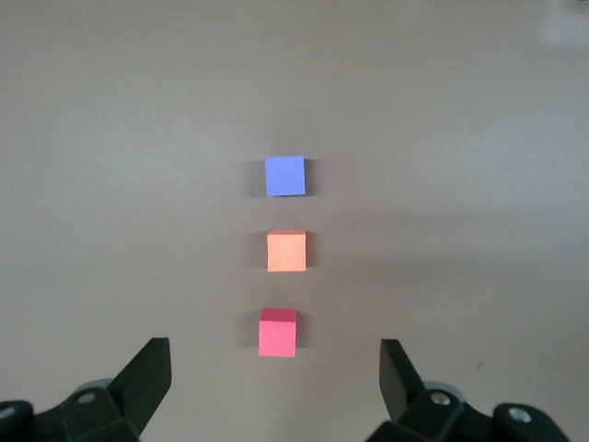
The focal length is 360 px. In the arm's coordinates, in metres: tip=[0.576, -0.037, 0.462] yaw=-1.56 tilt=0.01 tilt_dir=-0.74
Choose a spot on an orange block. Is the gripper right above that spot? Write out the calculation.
Orange block: at (287, 244)
Spot straight below the gripper: (289, 243)
Gap right in the image ≈ -0.003 m
Gap up in the image ≈ -0.002 m
Image right, in the arm's axes = (cos(yaw), sin(yaw)) = (cos(-1.56), sin(-1.56)) = (0.011, -1.000)
Image up, in the arm's axes = (-sin(yaw), cos(yaw)) = (1.000, 0.011)
Move = gap right × image right + gap up × image up = -0.003 × (0.011, -1.000) + (-0.002) × (1.000, 0.011) = (-0.002, 0.003) m
Goal = tip + move = (0.576, -0.037) + (-0.002, 0.003) = (0.574, -0.034) m
Distance to move = √((-0.002)² + 0.003²) = 0.004 m
Lined up (within 0.02 m)? 0.004 < 0.02, so yes
